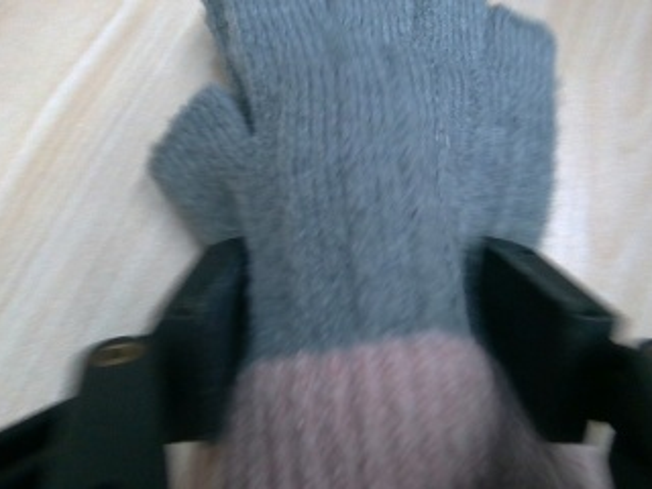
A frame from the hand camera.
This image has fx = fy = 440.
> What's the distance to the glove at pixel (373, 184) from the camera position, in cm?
It's roughly 8.7 centimetres from the lens.
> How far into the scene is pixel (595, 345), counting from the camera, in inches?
Somewhere near 2.7 inches.
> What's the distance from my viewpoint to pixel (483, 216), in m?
Looks like 0.100 metres.
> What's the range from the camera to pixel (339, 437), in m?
Approximately 0.072 metres.
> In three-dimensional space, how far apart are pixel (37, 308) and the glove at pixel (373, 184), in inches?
Straight line: 3.4 inches.
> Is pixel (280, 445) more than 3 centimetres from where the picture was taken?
Yep.
